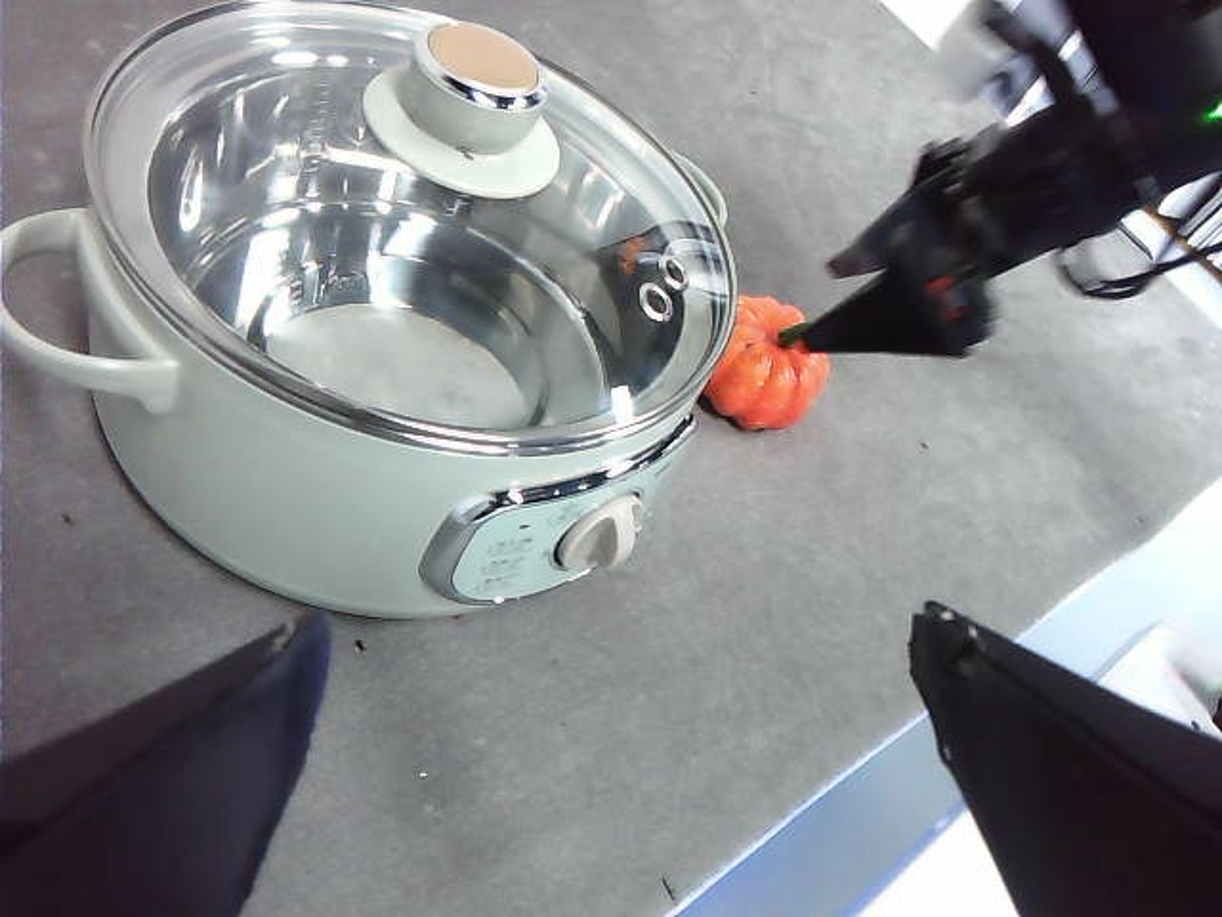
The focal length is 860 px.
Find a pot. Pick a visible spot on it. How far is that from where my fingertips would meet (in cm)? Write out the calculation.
Where the fingertips would meet: pixel (624, 634), depth ≈ 13.3 cm
Pot: pixel (365, 325), depth ≈ 44.8 cm
Ahead = object depth − fingertip depth = 44.8 − 13.3 = 31.5 cm
Right of the fingertips ≈ -13.4 cm
Down from the fingertips ≈ -9.6 cm
Distance = √(ahead² + right² + down²) = √(31.5² + (-13.4)² + (-9.6)²) = 35.6 cm
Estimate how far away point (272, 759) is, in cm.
11.2
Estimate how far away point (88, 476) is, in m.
0.363
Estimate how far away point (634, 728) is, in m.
0.382
